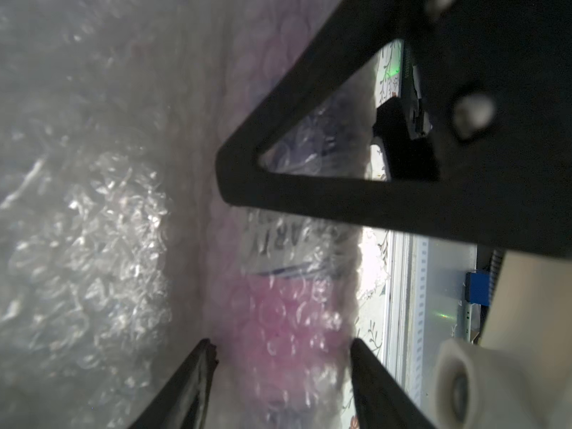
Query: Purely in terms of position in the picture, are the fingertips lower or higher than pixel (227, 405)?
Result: higher
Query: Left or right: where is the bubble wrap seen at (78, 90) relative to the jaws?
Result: left
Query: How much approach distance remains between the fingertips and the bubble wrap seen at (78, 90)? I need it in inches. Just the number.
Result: 1.0
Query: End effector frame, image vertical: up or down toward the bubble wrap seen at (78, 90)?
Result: up
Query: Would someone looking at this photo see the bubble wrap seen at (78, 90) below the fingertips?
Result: no
